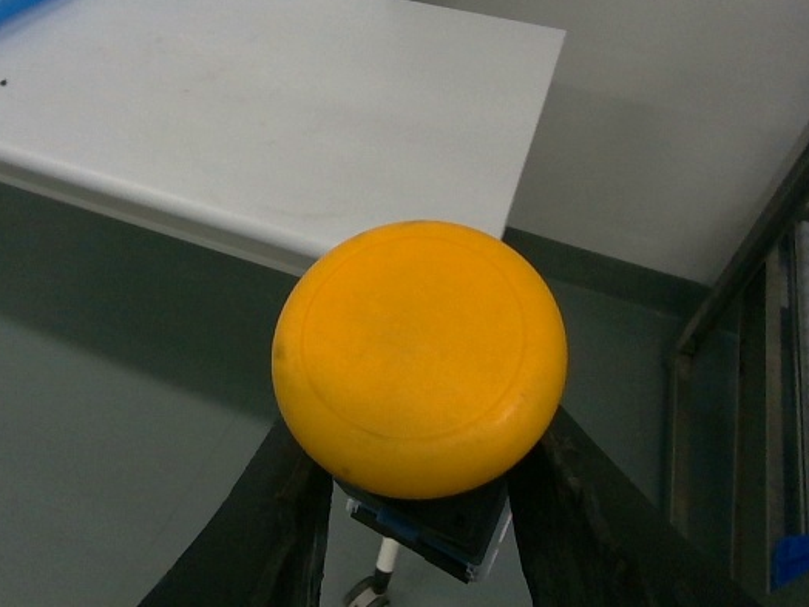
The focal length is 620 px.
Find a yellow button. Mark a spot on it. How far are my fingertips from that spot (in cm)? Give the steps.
Where the fingertips would meet: pixel (413, 389), depth ≈ 10.1 cm
Yellow button: pixel (420, 348), depth ≈ 7.3 cm
Forward = object depth − fingertip depth = 7.3 − 10.1 = -2.8 cm
Right of the fingertips ≈ -0.2 cm
Down from the fingertips ≈ -1.1 cm
Distance = √(forward² + right² + down²) = √((-2.8)² + (-0.2)² + (-1.1)²) = 3.0 cm
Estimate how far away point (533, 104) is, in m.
0.64
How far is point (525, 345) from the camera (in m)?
0.07
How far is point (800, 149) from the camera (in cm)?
89.5
